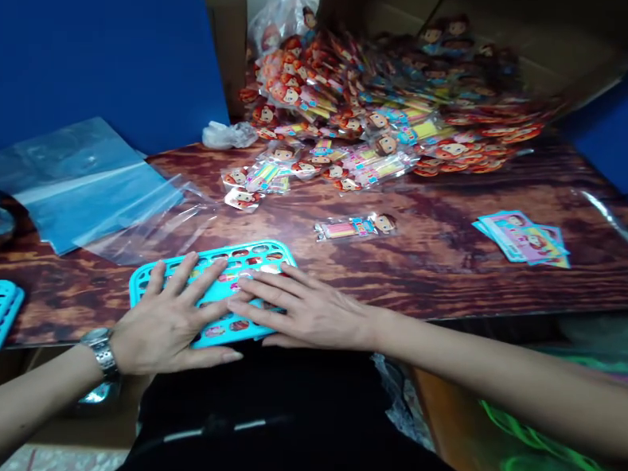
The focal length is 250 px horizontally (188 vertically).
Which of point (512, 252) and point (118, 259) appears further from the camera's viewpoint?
point (512, 252)

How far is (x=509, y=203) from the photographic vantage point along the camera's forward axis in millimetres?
550

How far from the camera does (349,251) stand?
449mm

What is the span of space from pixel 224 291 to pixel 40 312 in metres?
0.32

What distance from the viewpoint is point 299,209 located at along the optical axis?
1.568ft

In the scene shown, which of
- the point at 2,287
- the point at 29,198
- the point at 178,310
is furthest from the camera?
the point at 29,198

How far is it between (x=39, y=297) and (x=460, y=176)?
818mm

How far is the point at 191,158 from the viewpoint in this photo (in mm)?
505

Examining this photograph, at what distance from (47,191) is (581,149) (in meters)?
1.09

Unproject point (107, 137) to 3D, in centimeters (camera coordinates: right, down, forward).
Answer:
(-38.0, -24.1, 39.1)

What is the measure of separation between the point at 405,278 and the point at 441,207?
0.20 meters

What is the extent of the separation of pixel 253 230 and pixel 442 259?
1.059ft

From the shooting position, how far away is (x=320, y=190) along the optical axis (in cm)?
50.4

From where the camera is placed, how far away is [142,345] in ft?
0.70

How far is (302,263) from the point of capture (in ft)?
1.39

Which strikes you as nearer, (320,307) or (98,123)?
(320,307)

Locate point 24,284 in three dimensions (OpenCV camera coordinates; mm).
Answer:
(-470, 108, 333)

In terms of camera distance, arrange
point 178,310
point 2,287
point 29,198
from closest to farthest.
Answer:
point 178,310, point 2,287, point 29,198

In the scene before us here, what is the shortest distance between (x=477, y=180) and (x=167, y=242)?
0.62 meters

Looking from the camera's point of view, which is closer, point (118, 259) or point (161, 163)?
point (118, 259)

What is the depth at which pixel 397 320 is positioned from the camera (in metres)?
0.27

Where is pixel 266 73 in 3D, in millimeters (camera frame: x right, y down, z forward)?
(-94, -424, 465)

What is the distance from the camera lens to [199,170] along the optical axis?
0.49 metres
